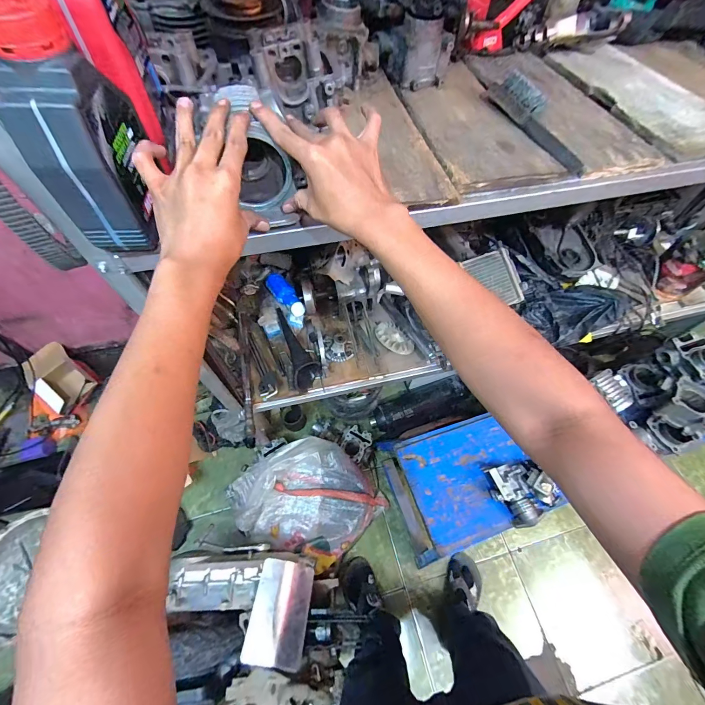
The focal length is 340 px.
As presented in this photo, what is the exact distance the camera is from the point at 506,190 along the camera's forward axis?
1.598 feet

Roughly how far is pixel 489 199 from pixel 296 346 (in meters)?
0.622

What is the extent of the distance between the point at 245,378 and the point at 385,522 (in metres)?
0.746

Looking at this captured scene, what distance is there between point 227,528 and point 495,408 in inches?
48.11

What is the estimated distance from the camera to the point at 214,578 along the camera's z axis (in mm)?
877

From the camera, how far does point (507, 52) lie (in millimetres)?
711

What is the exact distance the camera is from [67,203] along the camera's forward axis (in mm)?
323

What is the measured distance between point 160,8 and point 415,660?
1.648 metres

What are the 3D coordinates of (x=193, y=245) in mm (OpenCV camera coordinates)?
(-140, -94, 299)

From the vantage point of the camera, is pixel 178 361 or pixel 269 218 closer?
pixel 178 361

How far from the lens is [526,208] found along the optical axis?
51.0cm

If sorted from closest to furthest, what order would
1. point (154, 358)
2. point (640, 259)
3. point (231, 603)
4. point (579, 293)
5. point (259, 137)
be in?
point (154, 358) < point (259, 137) < point (231, 603) < point (579, 293) < point (640, 259)

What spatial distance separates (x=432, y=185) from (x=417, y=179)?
0.073ft

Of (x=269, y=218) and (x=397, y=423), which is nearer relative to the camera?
(x=269, y=218)

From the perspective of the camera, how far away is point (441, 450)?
89.0cm

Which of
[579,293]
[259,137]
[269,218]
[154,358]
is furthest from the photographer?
[579,293]

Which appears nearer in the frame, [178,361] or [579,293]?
[178,361]

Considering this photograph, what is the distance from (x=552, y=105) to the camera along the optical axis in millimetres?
585

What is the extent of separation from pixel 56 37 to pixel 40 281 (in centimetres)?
117.4

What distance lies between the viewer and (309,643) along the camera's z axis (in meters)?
0.826

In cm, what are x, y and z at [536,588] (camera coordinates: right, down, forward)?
(61.1, 78.2, 112.8)

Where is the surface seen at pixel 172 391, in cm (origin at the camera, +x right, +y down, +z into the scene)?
(-14.0, 3.1, 26.6)

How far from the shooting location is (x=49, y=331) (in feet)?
4.231
